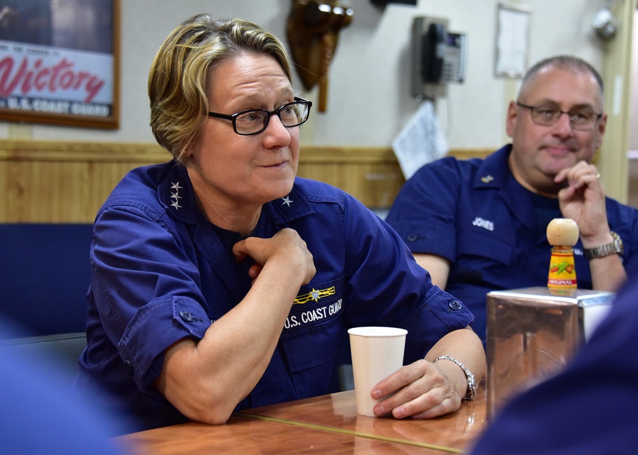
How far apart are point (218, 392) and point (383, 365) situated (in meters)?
0.25

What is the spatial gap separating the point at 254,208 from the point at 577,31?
10.8 feet

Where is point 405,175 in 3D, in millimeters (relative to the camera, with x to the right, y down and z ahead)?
(397, -242, 3544)

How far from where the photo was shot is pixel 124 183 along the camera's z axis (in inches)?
56.3

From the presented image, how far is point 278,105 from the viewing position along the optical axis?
1.50m

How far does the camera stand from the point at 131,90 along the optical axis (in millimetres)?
2821

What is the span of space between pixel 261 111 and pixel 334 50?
1.94 metres

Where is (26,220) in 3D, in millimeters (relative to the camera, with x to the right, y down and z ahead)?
(-1007, -25, 2647)

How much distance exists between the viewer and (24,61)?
2551mm

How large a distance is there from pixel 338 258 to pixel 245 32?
487 mm

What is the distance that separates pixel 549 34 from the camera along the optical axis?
4.13m

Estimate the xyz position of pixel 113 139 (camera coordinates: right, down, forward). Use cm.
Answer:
(-75, -32, 280)

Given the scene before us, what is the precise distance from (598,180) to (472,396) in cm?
128

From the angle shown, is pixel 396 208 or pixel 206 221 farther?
pixel 396 208

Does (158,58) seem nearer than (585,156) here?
Yes

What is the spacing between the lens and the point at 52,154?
2.65 meters

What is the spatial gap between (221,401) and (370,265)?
0.57m

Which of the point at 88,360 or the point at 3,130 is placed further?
the point at 3,130

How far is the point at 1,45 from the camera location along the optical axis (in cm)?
250

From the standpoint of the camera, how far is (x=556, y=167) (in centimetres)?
240

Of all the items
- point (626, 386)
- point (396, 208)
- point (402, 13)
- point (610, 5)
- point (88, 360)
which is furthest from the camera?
point (610, 5)

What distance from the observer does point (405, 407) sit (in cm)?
114

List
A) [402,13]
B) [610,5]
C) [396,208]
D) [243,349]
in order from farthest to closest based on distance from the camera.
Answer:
[610,5], [402,13], [396,208], [243,349]
